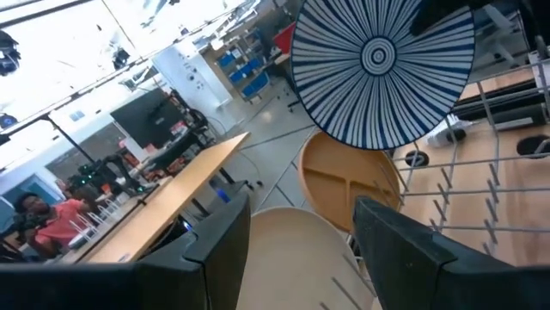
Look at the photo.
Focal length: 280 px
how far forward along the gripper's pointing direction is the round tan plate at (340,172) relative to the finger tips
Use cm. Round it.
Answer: 33 centimetres
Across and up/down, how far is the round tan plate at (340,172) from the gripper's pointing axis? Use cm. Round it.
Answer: right 9 centimetres, then down 12 centimetres
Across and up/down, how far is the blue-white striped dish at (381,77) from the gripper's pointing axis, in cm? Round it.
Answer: right 11 centimetres, then up 3 centimetres
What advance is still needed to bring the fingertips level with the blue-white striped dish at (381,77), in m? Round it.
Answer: 0.24 metres
